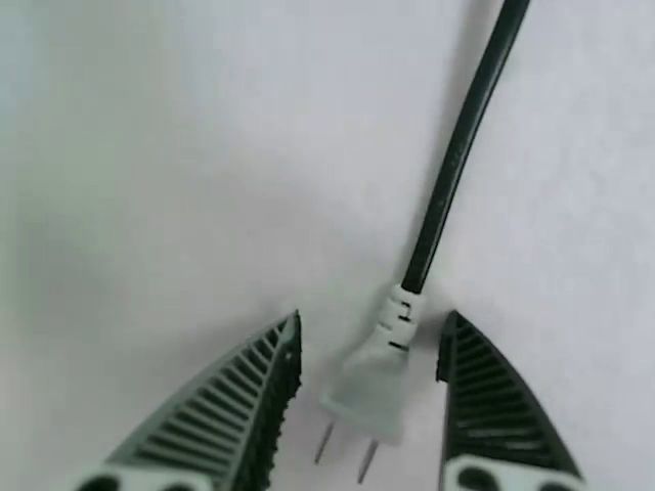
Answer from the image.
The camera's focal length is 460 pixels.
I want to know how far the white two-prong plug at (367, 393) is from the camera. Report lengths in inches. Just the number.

5.3

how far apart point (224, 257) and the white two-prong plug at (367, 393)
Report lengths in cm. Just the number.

5.9

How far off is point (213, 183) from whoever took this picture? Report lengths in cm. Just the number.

13.8

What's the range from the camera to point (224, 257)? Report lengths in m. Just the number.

0.144

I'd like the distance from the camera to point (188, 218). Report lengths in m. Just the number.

0.143

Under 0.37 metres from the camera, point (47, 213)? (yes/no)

Yes

